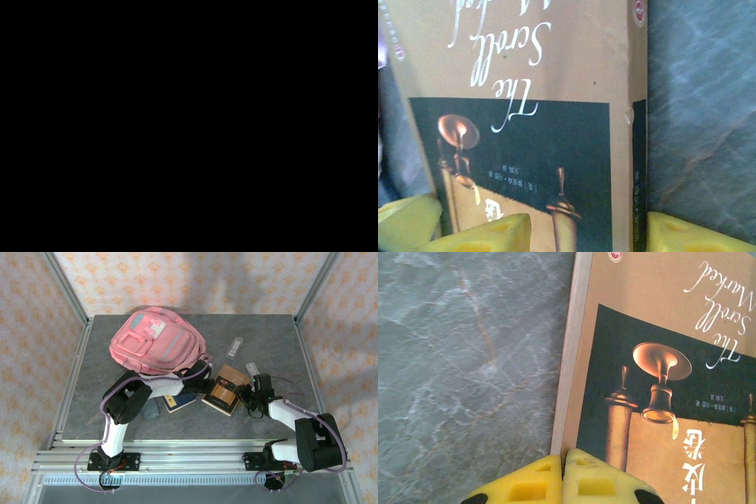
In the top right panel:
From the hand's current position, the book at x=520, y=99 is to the left.
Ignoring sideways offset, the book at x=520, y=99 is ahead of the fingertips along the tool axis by 2.6cm.
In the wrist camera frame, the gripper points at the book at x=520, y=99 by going up.
